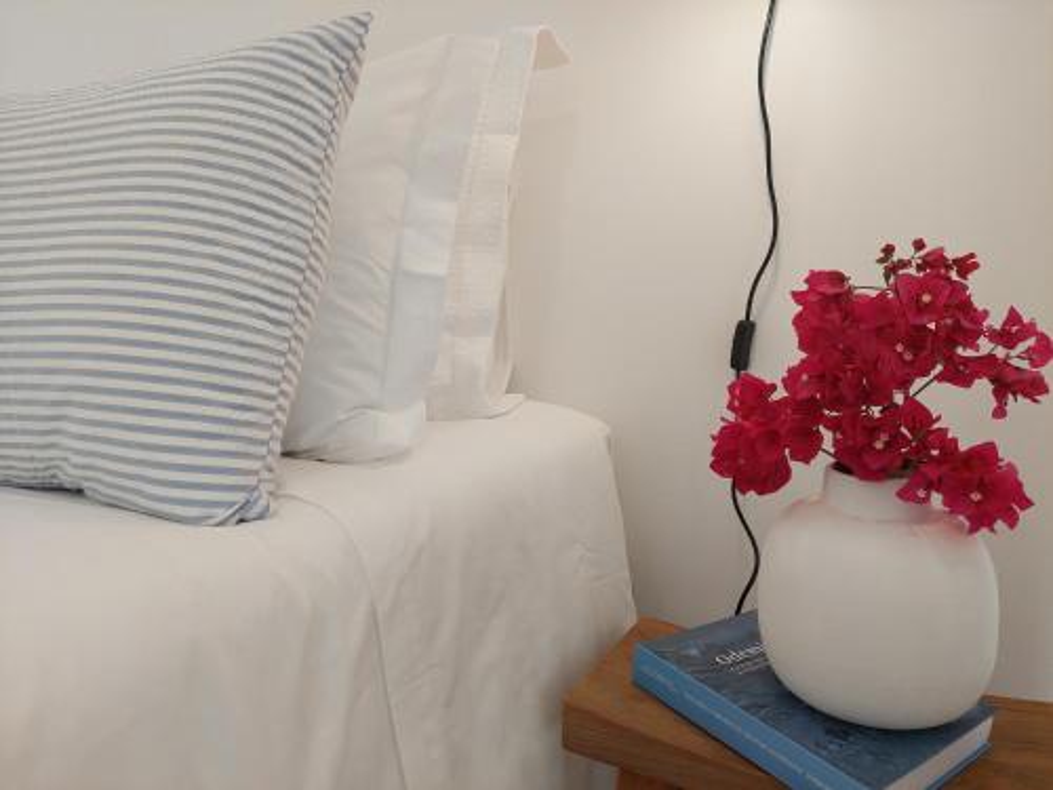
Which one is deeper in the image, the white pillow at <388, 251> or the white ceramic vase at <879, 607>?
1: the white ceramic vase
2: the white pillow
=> 2
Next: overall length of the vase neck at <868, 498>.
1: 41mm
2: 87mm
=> 2
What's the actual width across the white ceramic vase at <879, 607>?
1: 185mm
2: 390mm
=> 1
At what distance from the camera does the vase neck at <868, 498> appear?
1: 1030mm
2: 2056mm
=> 1
